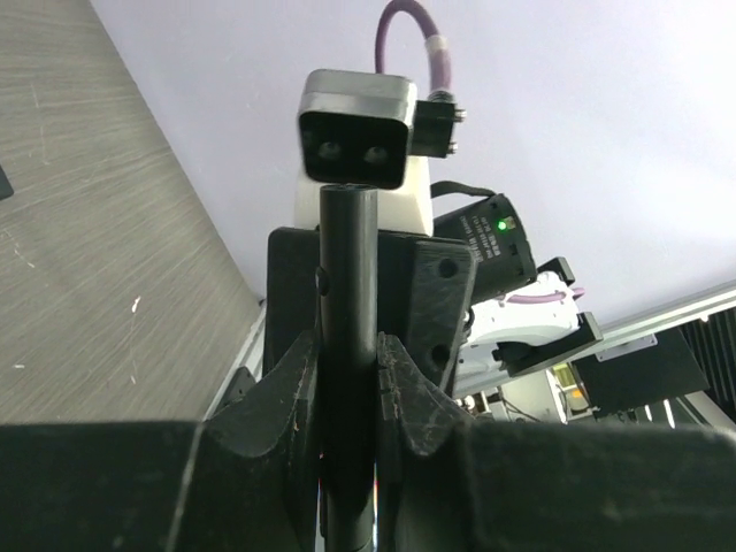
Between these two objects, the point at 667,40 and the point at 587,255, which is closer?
the point at 667,40

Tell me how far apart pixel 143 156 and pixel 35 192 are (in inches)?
8.94

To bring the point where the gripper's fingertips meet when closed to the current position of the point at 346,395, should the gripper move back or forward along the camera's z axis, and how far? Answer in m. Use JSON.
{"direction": "back", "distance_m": 0.040}

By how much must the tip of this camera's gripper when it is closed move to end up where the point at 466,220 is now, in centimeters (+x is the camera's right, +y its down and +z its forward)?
(6.2, -5.0, 13.0)

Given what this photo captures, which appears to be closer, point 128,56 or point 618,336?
point 128,56

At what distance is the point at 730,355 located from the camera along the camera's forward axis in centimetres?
387.3

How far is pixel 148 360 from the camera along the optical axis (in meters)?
0.522

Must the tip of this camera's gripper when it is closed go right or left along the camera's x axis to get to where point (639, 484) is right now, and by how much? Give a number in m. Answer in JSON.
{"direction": "right", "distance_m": 0.025}

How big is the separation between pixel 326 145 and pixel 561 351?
0.454 metres

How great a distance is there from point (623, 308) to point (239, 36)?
0.771 m

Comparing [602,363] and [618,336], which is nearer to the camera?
[618,336]

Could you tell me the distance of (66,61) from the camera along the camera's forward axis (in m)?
0.580

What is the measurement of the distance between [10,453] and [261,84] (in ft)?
2.572

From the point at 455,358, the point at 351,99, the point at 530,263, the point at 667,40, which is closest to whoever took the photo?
the point at 351,99

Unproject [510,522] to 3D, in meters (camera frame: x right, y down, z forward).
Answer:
(0.009, 0.015, 0.031)

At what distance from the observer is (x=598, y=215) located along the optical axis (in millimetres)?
815

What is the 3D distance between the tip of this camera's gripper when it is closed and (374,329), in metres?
0.040

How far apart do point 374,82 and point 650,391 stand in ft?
3.416

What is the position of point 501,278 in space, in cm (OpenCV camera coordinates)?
(7.3, 0.2, 27.5)

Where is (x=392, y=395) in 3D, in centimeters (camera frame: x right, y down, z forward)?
(0.5, 2.2, 9.3)

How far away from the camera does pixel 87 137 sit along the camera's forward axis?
567 mm

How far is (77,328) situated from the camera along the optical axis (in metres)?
0.446

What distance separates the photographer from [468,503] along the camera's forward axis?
3.4cm

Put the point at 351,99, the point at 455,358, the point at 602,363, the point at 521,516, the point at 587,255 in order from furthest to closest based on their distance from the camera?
1. the point at 602,363
2. the point at 587,255
3. the point at 455,358
4. the point at 351,99
5. the point at 521,516

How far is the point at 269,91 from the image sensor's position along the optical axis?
747mm

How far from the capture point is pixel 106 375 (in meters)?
0.458

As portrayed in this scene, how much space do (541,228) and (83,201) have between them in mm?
663
